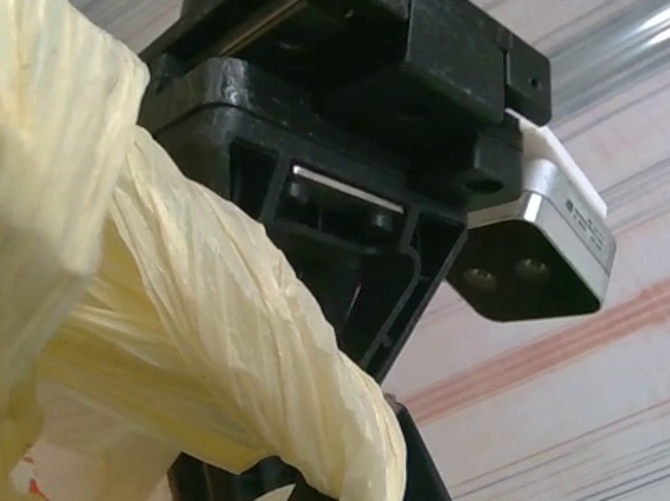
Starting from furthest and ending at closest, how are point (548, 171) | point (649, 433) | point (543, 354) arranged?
point (543, 354) > point (649, 433) > point (548, 171)

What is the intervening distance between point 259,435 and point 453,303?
2.148 ft

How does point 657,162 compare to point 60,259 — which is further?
point 657,162

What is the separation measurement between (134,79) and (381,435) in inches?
2.08

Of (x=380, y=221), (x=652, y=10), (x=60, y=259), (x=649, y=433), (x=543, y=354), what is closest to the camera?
(x=60, y=259)

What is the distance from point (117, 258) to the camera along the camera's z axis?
0.265ft

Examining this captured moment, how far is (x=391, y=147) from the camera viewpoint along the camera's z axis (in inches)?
4.95

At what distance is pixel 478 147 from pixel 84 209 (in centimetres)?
7.3

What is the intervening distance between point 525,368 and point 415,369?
0.12 m

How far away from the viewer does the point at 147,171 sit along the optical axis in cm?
8.0

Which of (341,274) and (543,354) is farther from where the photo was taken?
(543,354)

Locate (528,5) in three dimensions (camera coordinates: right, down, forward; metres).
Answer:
(0.210, -0.264, 0.689)

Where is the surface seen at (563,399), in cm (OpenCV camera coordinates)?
(21.4, 13.9, 61.2)

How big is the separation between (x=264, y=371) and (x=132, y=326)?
0.72 inches

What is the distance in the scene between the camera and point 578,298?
172 mm

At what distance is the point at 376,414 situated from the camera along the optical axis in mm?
79

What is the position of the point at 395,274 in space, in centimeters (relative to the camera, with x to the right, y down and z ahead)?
(1.2, 0.5, 13.4)

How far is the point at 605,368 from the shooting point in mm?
607

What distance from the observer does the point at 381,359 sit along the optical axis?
0.451 feet

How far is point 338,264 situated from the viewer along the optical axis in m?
0.13

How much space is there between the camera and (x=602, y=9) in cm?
70.8

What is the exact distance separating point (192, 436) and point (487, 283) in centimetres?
11.0

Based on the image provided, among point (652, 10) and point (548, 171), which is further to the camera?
point (652, 10)
